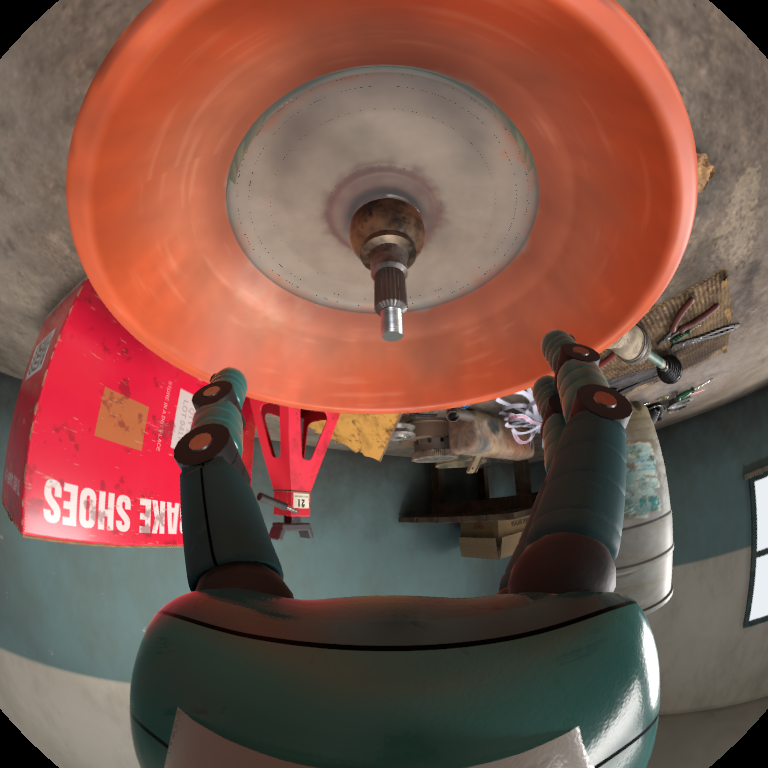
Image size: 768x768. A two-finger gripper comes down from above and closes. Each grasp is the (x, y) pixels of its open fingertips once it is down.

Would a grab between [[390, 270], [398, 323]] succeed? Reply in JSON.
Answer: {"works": true}

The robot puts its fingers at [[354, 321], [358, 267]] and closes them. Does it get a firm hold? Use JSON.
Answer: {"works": false, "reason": "misses"}

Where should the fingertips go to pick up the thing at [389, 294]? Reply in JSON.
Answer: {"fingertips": [[348, 288], [430, 313]]}

